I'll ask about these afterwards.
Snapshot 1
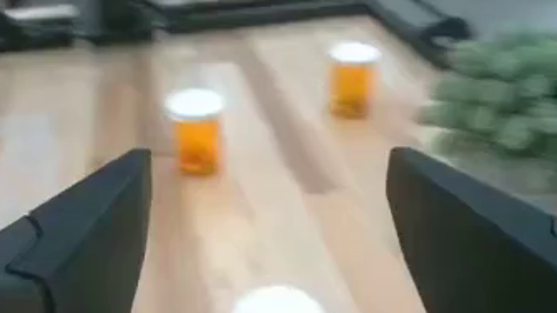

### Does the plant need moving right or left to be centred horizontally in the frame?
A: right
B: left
B

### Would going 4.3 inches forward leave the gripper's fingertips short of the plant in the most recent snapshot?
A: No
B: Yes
B

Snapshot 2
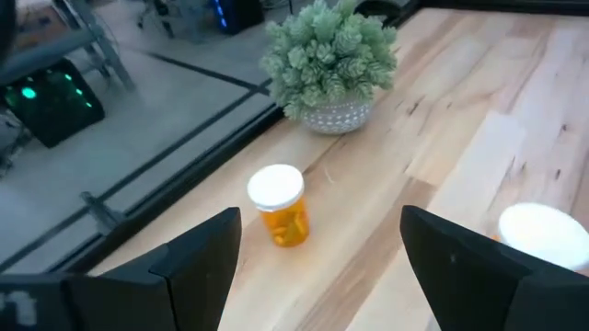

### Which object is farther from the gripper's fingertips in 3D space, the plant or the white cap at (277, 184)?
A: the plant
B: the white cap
A

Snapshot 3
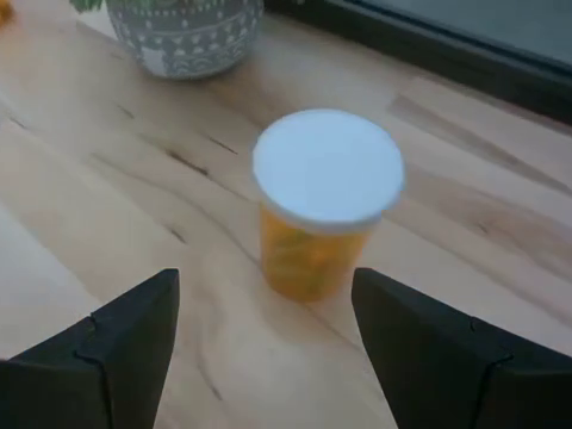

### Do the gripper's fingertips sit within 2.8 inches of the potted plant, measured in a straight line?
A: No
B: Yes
A

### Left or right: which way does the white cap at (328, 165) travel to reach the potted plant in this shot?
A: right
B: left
B

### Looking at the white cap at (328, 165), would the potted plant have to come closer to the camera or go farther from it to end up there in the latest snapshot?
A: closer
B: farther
A

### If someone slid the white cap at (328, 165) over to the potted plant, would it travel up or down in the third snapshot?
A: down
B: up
B

